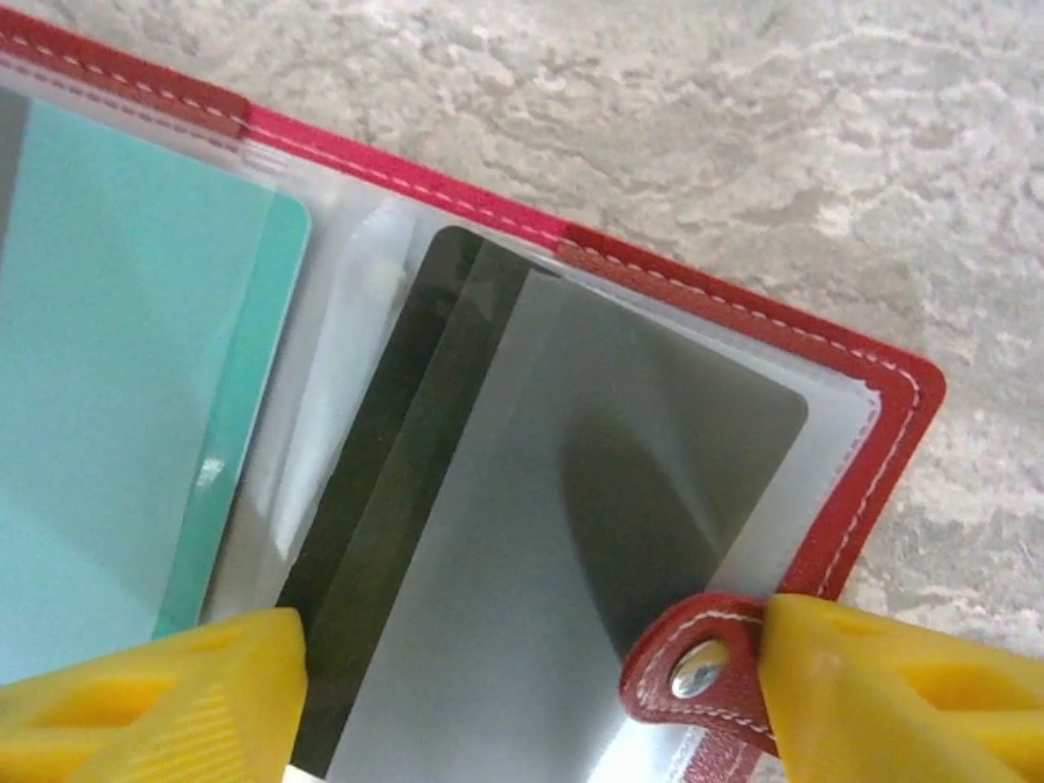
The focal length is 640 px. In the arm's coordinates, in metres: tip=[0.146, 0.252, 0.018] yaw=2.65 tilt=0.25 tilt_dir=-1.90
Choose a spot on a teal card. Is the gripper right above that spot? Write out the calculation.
Teal card: pixel (115, 376)
Spot straight below the gripper: (531, 633)
Offset right in the image ≈ -0.054 m
Offset up in the image ≈ 0.039 m
Image right, in the arm's axes = (cos(yaw), sin(yaw)) = (cos(2.65), sin(2.65)) = (-0.882, 0.472)
Image up, in the arm's axes = (-sin(yaw), cos(yaw)) = (-0.472, -0.882)
Move = offset right × image right + offset up × image up = -0.054 × (-0.882, 0.472) + 0.039 × (-0.472, -0.882) = (0.029, -0.060) m
Goal = tip + move = (0.146, 0.252) + (0.029, -0.060) = (0.175, 0.192) m
Length of the move = √(0.029² + (-0.060)²) = 0.067 m
Lined up (within 0.02 m)? 0.067 ≥ 0.02, so no
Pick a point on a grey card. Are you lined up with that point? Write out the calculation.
Grey card: pixel (555, 490)
Spot straight below the gripper: (531, 633)
Offset right in the image ≈ 0.004 m
Offset up in the image ≈ 0.022 m
Image right, in the arm's axes = (cos(yaw), sin(yaw)) = (cos(2.65), sin(2.65)) = (-0.882, 0.472)
Image up, in the arm's axes = (-sin(yaw), cos(yaw)) = (-0.472, -0.882)
Move = offset right × image right + offset up × image up = 0.004 × (-0.882, 0.472) + 0.022 × (-0.472, -0.882) = (-0.014, -0.018) m
Goal = tip + move = (0.146, 0.252) + (-0.014, -0.018) = (0.132, 0.234) m
Length of the move = √((-0.014)² + (-0.018)²) = 0.023 m
Lined up (within 0.02 m)? 0.023 ≥ 0.02, so no
